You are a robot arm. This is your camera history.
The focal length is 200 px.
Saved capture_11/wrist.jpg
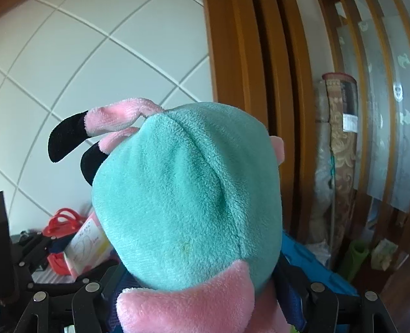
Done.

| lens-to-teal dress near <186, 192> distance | 7.4 centimeters |
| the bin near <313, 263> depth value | 30.8 centimeters |
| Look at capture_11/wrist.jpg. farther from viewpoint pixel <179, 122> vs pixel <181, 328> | Pixel <179, 122> |
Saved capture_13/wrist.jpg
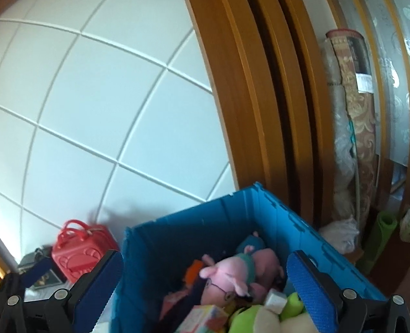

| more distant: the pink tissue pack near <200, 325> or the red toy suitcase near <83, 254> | The red toy suitcase |
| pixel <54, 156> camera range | 66.9 centimeters |
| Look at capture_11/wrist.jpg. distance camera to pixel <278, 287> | 8.2 centimeters |
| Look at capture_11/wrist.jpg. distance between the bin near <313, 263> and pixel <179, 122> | 37.2 centimeters |
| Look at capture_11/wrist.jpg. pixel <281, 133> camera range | 81.6 centimeters |
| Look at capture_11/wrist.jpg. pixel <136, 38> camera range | 72.0 centimeters |
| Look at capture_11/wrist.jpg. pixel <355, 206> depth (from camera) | 102.1 centimeters |
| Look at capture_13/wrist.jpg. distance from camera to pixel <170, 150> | 78.3 centimeters |
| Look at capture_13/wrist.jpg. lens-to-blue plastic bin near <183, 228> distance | 54.6 centimeters |
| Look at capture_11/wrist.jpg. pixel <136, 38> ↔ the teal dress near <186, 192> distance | 92.1 centimeters |
